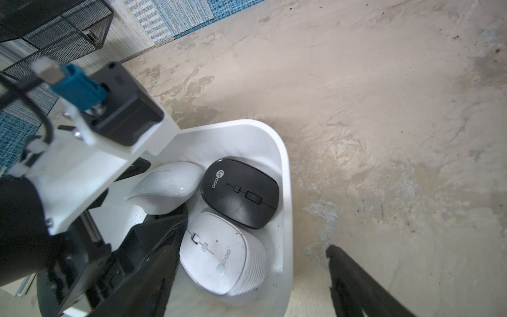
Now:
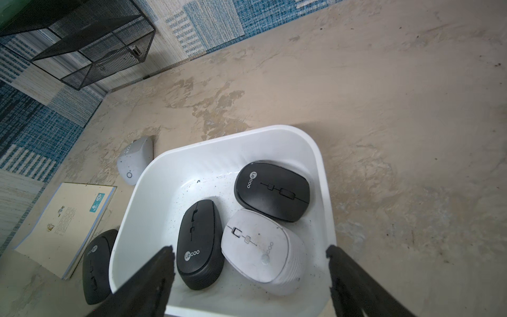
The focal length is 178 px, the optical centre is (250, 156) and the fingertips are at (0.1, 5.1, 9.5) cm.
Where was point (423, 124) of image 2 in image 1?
[390, 99]
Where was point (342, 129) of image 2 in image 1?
[313, 109]
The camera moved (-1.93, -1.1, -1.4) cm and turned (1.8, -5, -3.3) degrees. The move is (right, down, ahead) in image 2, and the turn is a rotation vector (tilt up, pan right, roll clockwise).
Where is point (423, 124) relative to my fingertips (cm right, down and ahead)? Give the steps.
Same point in image 1: (390, 99)
Lens distortion: small, but non-square pixels can throw off triangulation
Depth ≈ 20.3 cm
Right of the camera ≈ 19.9 cm
Down from the camera ≈ -3.4 cm
Offset = (right, down, depth) - fingertips = (19.9, -3.4, 20.3) - (0.1, 5.1, 9.5) = (19.8, -8.5, 10.8) cm
Is that point where the fingertips would close? no
